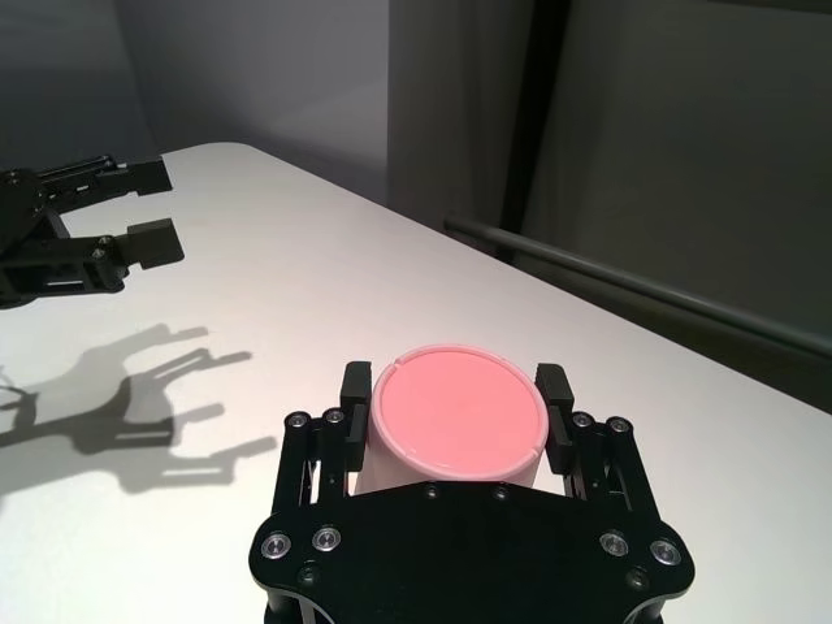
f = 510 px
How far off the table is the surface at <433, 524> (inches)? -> It's 6.0 inches up.
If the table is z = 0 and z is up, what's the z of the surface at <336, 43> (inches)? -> Its height is 5.5 inches.
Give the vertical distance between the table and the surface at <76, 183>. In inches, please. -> It's 5.3 inches up.
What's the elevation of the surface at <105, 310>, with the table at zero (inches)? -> Its height is 0.0 inches.
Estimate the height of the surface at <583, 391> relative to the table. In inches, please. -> It's 0.0 inches up.
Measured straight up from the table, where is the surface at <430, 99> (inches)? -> Its height is 3.0 inches.
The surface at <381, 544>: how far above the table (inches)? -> Its height is 6.0 inches.
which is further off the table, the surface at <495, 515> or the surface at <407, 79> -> The surface at <495, 515> is higher.
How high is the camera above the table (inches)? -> The camera is at 9.9 inches.
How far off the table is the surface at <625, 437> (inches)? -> It's 5.4 inches up.
